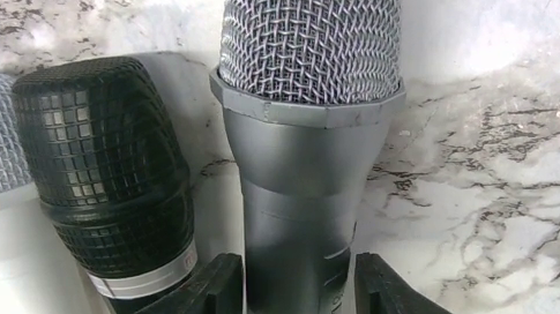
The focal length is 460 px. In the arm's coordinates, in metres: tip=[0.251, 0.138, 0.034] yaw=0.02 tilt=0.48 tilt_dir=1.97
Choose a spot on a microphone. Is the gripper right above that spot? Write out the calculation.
Microphone: pixel (105, 162)
Spot straight below the gripper: (299, 265)
Gap right in the picture ≈ -0.049 m
Gap up in the picture ≈ 0.040 m
Picture right, in the arm's axes = (cos(yaw), sin(yaw)) = (cos(0.02), sin(0.02)) = (1.000, 0.020)
Picture up, in the arm's axes = (-sin(yaw), cos(yaw)) = (-0.020, 1.000)
Move = gap right × picture right + gap up × picture up = -0.049 × (1.000, 0.020) + 0.040 × (-0.020, 1.000) = (-0.050, 0.039) m
Target = tip + move = (0.251, 0.138) + (-0.050, 0.039) = (0.201, 0.177) m
Distance to move = √((-0.050)² + 0.039²) = 0.063 m
Lined up (within 0.02 m)? 0.063 ≥ 0.02, so no
